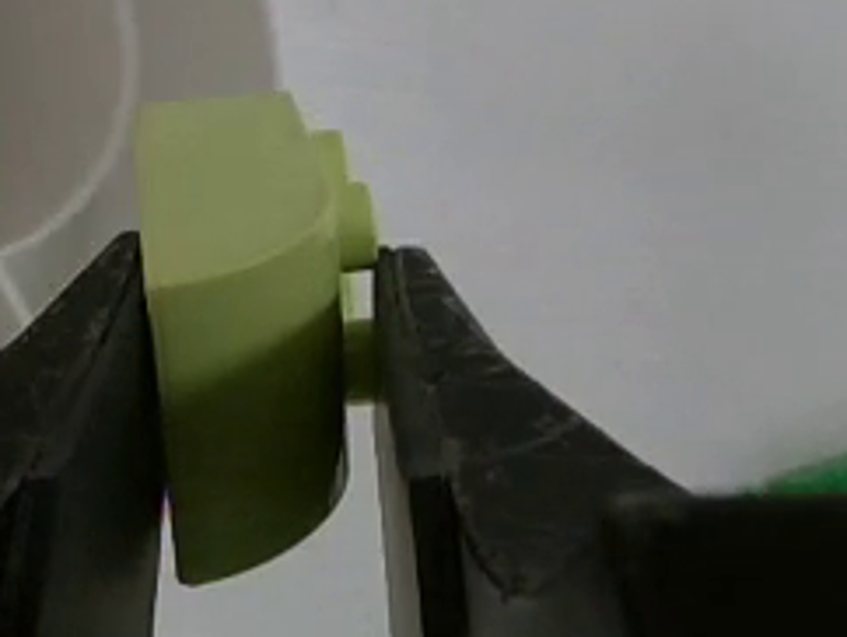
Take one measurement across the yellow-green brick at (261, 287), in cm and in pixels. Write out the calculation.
Actual size ≈ 4.8 cm
Opposite edges: (242, 94), (288, 547)
Size in pixels = √((288 − 242)² + (547 − 94)²) = 455 px
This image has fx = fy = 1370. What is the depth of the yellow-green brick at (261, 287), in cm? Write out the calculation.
Depth = focal length × actual size / size in pixels = 1370 × 4.8 / 455 = 14.5 cm
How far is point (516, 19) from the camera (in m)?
0.424
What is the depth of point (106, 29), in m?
0.212
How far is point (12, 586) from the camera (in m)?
0.074
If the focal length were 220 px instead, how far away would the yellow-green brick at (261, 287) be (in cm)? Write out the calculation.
Depth = focal length × actual size / size in pixels = 220 × 4.8 / 455 = 2.3 cm
